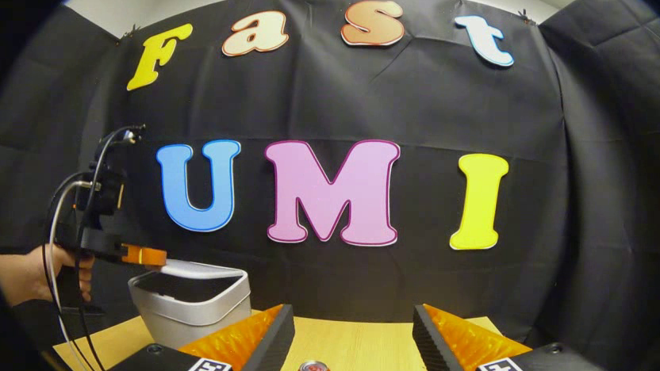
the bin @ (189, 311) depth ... 318 millimeters
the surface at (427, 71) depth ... 619 millimeters
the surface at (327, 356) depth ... 525 millimeters
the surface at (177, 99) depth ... 677 millimeters
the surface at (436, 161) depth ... 620 millimeters
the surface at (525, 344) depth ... 556 millimeters
